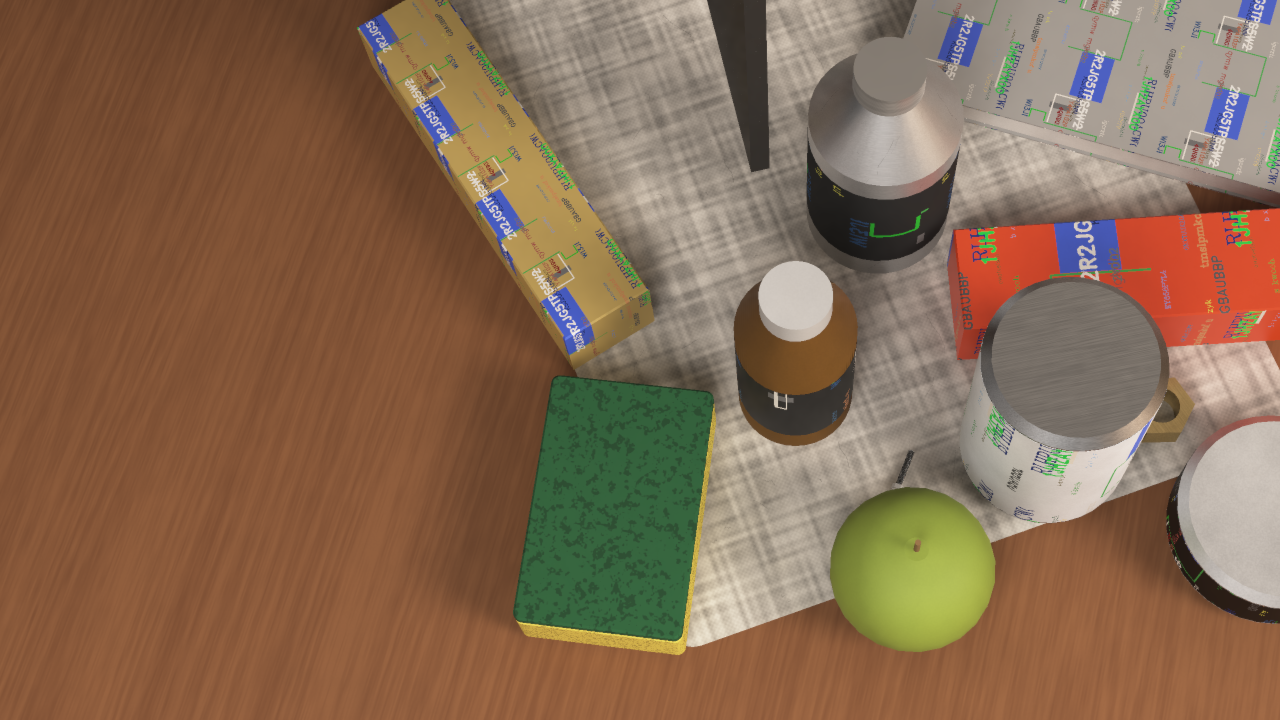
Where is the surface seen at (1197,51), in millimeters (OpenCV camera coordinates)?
(264, -146, 907)

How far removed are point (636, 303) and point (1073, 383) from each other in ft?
0.681

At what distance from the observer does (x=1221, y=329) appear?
0.853m

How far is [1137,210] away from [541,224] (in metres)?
0.279

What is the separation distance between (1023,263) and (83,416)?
1.442ft

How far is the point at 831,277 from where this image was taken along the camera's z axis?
0.896 metres

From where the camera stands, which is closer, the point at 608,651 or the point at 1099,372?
the point at 1099,372

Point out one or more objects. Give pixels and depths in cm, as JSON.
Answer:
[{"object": "bottle", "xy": [795, 354], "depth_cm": 78.3}, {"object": "can", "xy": [1061, 398], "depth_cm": 75.1}]

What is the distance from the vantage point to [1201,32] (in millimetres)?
910

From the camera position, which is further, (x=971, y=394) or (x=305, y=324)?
(x=305, y=324)

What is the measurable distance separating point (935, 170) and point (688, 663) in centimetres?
23.8

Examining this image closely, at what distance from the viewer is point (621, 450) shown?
838mm

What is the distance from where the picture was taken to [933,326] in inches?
34.79

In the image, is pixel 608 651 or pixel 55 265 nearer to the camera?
pixel 608 651

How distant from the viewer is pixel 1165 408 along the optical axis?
861 millimetres

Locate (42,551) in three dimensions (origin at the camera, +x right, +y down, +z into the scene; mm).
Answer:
(-273, 88, 877)

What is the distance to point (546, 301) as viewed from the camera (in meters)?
0.860

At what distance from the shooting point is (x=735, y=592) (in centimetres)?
84.6
